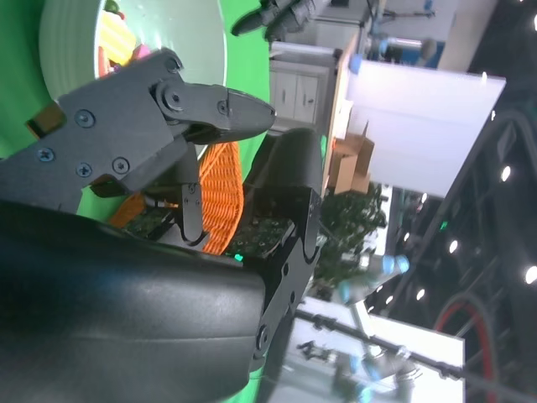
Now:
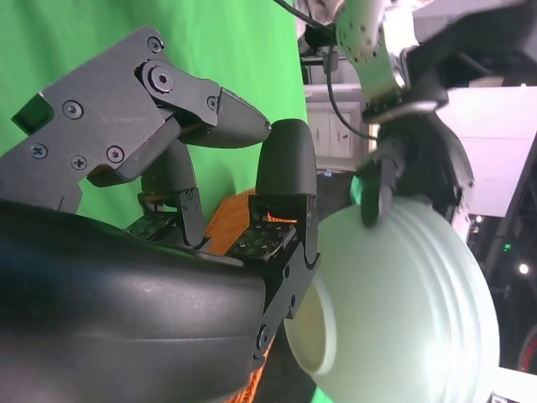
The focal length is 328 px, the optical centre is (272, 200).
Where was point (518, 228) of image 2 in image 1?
[456, 209]
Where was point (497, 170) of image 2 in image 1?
[445, 153]
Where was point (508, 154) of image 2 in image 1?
[457, 139]
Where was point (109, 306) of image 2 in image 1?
on the gripper
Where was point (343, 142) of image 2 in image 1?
[308, 106]
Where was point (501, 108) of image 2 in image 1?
[459, 94]
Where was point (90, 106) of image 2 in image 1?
moved
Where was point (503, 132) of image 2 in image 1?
[457, 117]
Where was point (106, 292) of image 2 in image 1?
on the gripper
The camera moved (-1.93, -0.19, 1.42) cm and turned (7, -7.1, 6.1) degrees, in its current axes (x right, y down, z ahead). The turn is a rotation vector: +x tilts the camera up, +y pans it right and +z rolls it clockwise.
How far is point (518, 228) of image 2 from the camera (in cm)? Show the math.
Match in image 1: (456, 209)
Lens distortion: small
Corrected for the turn = (456, 209) rotated by (-7, 7.1, -6.1) degrees = (518, 228)
Parallax in x = 518 - 518 = 0 px, too small to triangulate
Depth by eye: about 471.9 cm
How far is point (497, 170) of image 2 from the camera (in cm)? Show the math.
Match in image 1: (445, 153)
Lens distortion: small
Corrected for the turn = (445, 153) rotated by (-7, 7.1, -6.1) degrees = (493, 170)
Parallax in x = 493 - 497 = -4 px, too small to triangulate
Depth by eye: about 233.4 cm
